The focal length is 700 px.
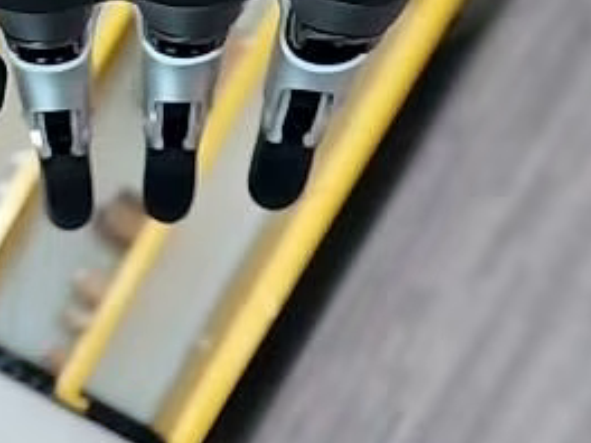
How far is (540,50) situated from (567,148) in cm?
27.3

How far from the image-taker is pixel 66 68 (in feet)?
0.479

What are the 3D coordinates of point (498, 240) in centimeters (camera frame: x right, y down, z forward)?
(30.7, 3.7, 120.9)

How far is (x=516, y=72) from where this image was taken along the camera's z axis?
1.430m

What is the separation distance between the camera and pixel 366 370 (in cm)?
126.7

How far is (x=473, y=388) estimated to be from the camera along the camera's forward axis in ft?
3.485

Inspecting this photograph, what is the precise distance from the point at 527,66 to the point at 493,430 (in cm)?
70.2

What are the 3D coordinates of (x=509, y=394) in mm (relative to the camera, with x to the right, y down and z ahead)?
(281, 236, 1006)

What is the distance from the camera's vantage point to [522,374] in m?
1.009

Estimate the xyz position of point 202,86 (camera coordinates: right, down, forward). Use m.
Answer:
(-0.021, -0.030, 0.163)

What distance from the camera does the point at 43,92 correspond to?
0.491 feet

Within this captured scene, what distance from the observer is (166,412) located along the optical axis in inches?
58.49

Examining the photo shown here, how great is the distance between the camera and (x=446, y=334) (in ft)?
3.822

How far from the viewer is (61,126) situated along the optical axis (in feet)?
0.520
